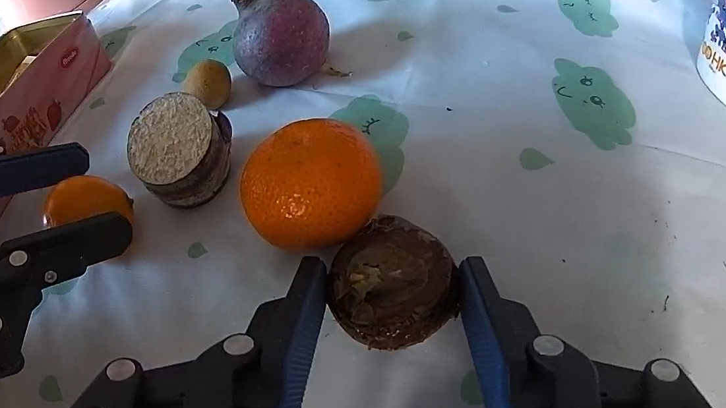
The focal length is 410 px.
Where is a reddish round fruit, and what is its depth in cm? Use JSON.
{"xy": [279, 43], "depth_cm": 17.5}
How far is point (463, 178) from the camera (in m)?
0.155
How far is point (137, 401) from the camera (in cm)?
5.5
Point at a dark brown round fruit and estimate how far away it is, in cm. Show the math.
Pixel: (393, 275)
Edges: (341, 326), (442, 244)
Size in pixels = √((442 - 341)² + (326 - 244)²) = 130 px
Actual size ≈ 3.7 cm
Distance from the camera = focal length × actual size / size in pixels = 410 × 3.7 / 130 = 11.7 cm
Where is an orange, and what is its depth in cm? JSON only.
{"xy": [312, 177], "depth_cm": 11.9}
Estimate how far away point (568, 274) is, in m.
0.126
